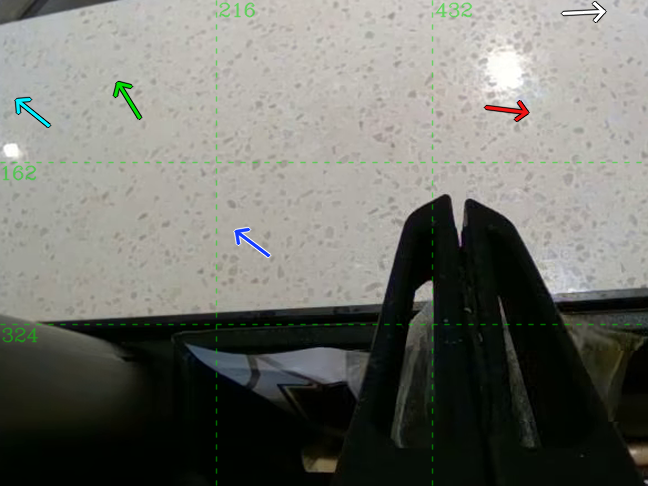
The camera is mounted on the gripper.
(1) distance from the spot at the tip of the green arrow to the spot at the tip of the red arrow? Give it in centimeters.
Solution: about 19.7 cm
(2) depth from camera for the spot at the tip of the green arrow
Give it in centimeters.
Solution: about 36.4 cm
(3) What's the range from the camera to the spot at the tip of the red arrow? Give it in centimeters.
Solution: about 29.3 cm
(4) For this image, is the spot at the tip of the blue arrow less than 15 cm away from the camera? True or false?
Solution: false
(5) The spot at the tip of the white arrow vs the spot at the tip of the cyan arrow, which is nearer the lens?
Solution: the spot at the tip of the white arrow
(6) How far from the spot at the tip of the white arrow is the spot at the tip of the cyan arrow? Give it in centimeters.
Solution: about 28.3 cm
